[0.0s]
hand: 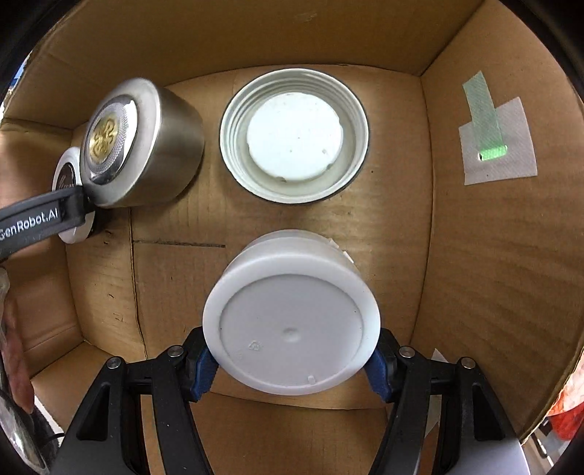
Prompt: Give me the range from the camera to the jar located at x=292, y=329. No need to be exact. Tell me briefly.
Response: Depth: 8 cm.

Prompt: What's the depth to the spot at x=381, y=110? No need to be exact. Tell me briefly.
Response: Its depth is about 10 cm.

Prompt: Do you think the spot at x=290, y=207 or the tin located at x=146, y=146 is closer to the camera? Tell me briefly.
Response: Should be the tin located at x=146, y=146.

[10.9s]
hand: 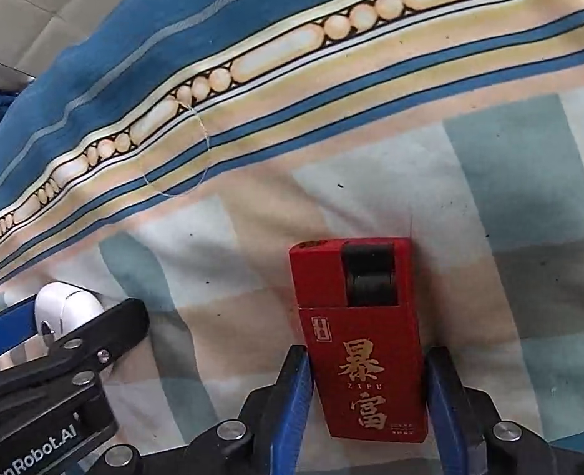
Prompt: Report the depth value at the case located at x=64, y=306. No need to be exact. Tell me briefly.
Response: Its depth is about 14 cm.

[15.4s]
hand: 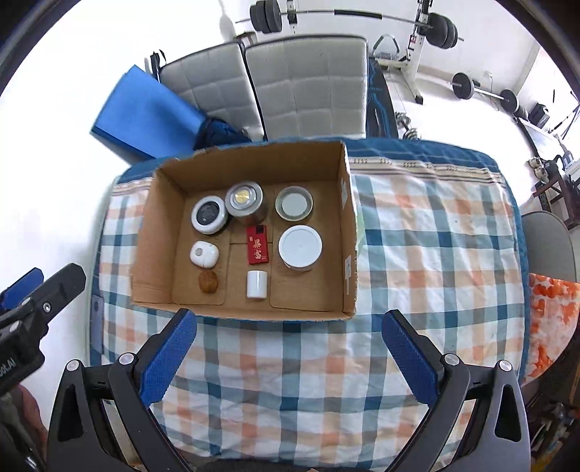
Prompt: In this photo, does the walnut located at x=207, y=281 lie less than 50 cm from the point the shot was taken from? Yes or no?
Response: Yes

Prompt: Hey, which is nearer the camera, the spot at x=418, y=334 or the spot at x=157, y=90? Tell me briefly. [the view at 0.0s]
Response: That would be the spot at x=157, y=90.

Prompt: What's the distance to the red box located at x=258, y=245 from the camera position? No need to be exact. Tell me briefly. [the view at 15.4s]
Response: I'd estimate 38 cm.

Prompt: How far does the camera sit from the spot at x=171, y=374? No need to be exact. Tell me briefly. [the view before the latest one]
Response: 14 cm.

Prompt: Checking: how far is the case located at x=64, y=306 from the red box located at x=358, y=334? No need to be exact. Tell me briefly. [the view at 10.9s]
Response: ~13 cm

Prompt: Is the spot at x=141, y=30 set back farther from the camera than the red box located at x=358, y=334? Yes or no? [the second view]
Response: Yes

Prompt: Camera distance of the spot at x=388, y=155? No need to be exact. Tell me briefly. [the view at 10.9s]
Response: Close to 9 cm.

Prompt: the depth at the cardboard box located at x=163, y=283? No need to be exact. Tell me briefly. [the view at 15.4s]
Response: Close to 36 cm.

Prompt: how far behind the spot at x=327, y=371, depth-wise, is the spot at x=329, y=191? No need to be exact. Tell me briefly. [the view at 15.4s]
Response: The gap is 8 cm.

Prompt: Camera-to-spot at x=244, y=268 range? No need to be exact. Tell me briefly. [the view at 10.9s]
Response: Around 12 cm.

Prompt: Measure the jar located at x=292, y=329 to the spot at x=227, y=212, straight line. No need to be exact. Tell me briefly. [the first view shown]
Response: Looks like 8 cm.

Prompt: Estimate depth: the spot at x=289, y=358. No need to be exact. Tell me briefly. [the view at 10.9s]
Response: Estimated at 11 cm.

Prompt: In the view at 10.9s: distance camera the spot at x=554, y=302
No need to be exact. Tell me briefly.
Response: Its depth is about 8 cm.

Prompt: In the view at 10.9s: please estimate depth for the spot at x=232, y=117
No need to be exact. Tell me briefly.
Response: It's roughly 11 cm from the lens.

